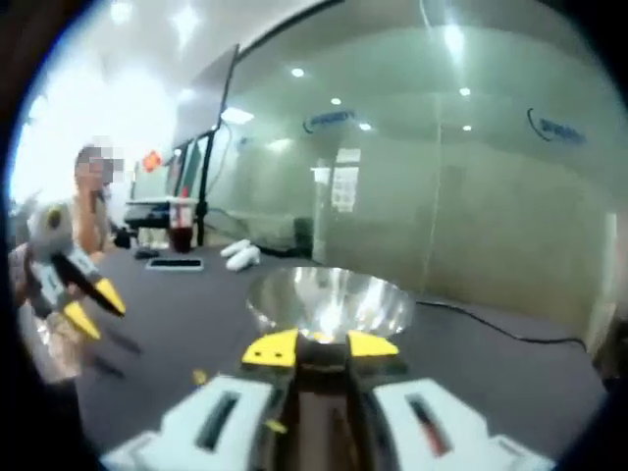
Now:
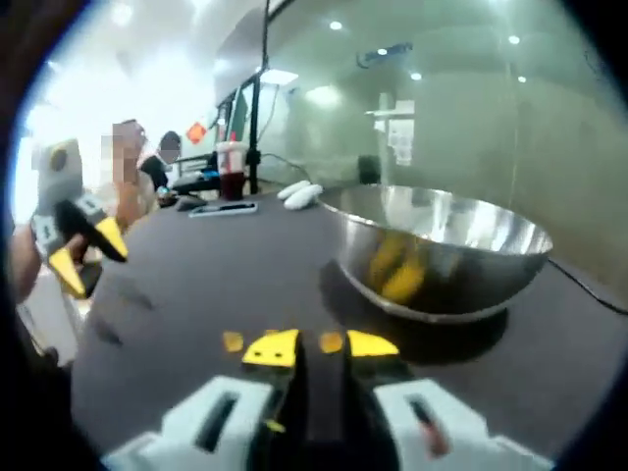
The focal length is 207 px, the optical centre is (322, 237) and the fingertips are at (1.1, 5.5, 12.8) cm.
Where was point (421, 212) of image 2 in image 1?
[324, 292]
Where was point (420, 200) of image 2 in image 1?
[324, 282]
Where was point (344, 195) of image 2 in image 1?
[267, 283]
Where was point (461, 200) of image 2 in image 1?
[359, 278]
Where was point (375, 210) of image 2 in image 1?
[289, 293]
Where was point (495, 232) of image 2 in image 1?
[378, 308]
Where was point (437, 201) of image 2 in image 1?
[336, 284]
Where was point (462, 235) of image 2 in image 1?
[355, 309]
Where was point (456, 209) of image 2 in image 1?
[352, 290]
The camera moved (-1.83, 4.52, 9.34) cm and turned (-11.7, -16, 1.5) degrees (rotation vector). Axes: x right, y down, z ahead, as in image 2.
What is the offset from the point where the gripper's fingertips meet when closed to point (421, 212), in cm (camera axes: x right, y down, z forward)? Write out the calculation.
Same point in image 1: (324, 292)
Lens distortion: too large to triangulate
Estimated depth ≈ 22.0 cm
Right of the camera ≈ 11.5 cm
Down from the camera ≈ -2.9 cm
From the fingertips = (right, down, depth) - fingertips = (11.5, -2.9, 22.0) - (1.1, 5.5, 12.8) = (10.4, -8.4, 9.2) cm
Between the fingers? no
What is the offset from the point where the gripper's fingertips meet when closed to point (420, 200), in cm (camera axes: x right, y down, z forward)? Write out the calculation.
Same point in image 1: (324, 282)
Lens distortion: too large to triangulate
Estimated depth ≈ 22.5 cm
Right of the camera ≈ 11.7 cm
Down from the camera ≈ -4.4 cm
From the fingertips = (right, down, depth) - fingertips = (11.7, -4.4, 22.5) - (1.1, 5.5, 12.8) = (10.6, -9.9, 9.7) cm
Between the fingers? no
